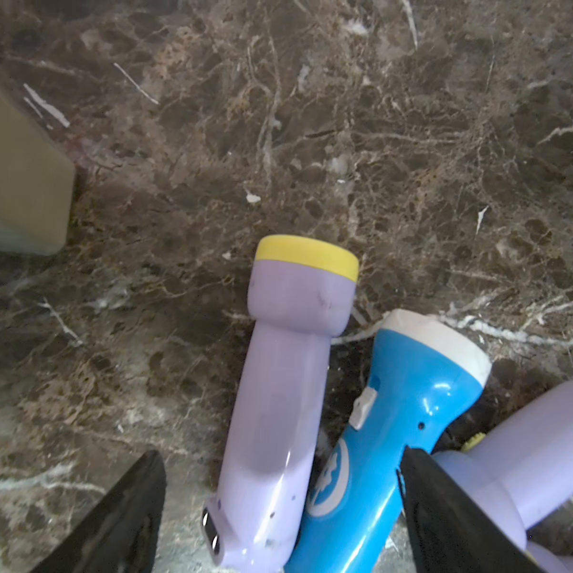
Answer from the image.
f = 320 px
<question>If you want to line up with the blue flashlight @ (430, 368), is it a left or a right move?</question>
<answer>Right</answer>
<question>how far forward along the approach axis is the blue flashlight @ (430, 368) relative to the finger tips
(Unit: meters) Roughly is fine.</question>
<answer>0.04 meters</answer>
